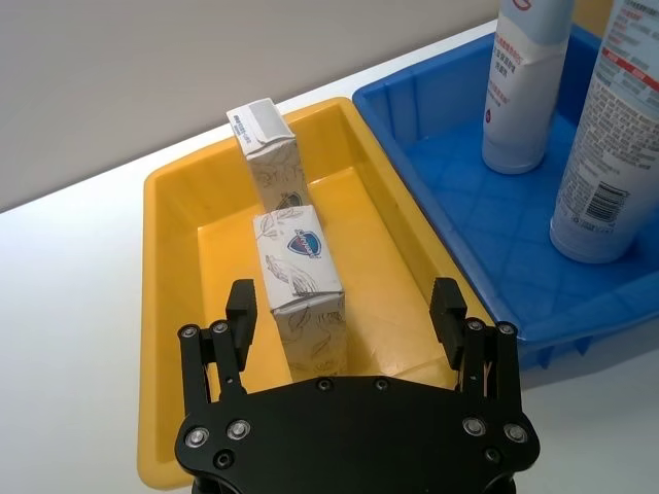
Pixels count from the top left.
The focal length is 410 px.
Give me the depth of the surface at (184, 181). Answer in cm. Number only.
33.7
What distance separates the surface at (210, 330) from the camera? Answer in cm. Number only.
14.8
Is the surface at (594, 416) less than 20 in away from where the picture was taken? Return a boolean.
True
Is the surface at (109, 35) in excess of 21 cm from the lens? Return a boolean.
True
